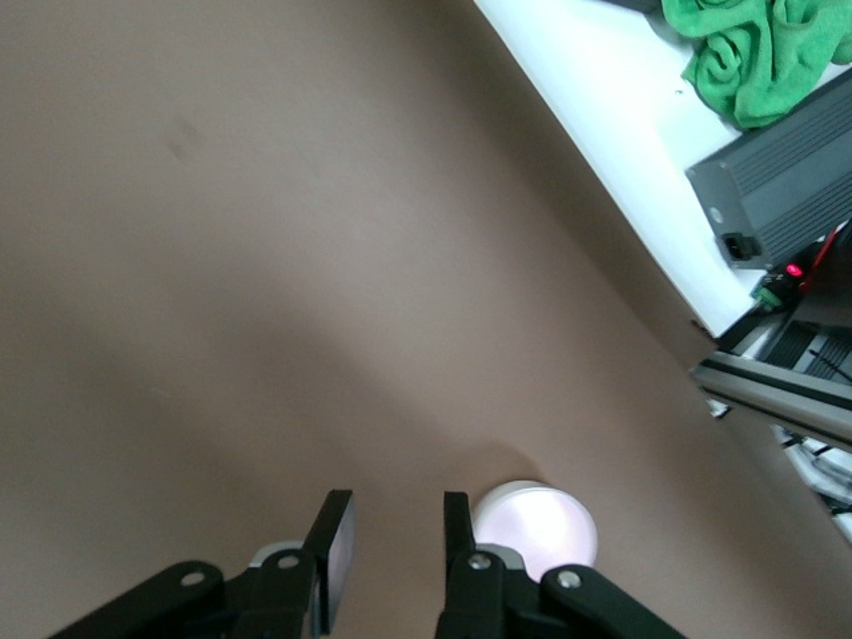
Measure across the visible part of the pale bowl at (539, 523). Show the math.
Physical span ≈ 12.7 cm
Opposite edges: (483, 497), (594, 562)
Apparent span = √((594 − 483)² + (562 − 497)²) = 129 px
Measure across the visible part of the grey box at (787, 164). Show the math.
Physical span ≈ 11.7 cm
Opposite edges: (765, 128), (828, 230)
Apparent span = √((828 − 765)² + (230 − 128)²) = 120 px
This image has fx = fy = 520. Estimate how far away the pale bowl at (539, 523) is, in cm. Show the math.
Depth = focal length × physical span ÷ apparent span = 520 × 12.7 ÷ 129 = 51.2 cm
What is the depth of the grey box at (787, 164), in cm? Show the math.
Depth = focal length × physical span ÷ apparent span = 520 × 11.7 ÷ 120 = 50.7 cm
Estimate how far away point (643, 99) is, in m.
0.505
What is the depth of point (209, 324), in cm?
47.1
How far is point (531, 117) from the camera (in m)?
0.487
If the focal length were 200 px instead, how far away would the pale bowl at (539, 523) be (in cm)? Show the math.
Depth = focal length × physical span ÷ apparent span = 200 × 12.7 ÷ 129 = 19.7 cm
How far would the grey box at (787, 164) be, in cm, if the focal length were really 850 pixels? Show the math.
Depth = focal length × physical span ÷ apparent span = 850 × 11.7 ÷ 120 = 82.9 cm
